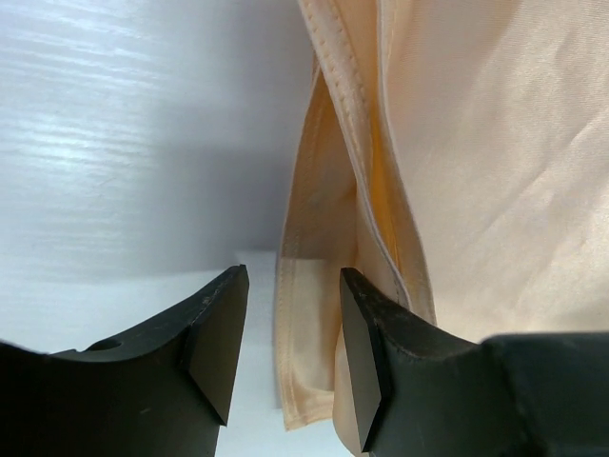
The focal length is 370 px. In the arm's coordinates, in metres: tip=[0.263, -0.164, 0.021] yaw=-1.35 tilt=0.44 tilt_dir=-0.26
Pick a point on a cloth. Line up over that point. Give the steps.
Cloth: pixel (451, 173)
Where the gripper would land: (288, 261)
Offset right in the picture: about 0.069 m
Offset up in the picture: about 0.034 m
Picture right, in the arm's axes = (cos(yaw), sin(yaw)) = (cos(-1.35), sin(-1.35)) = (0.219, -0.976)
Picture up, in the arm's axes = (-sin(yaw), cos(yaw)) = (0.976, 0.219)
Move = offset right * picture right + offset up * picture up = 0.069 * (0.219, -0.976) + 0.034 * (0.976, 0.219) = (0.048, -0.060) m
Target = tip + move = (0.263, -0.164) + (0.048, -0.060) = (0.311, -0.224) m
Length of the move = sqrt(0.048^2 + (-0.060)^2) = 0.077 m
Already lined up (within 0.02 m)? 0.077 >= 0.02, so no
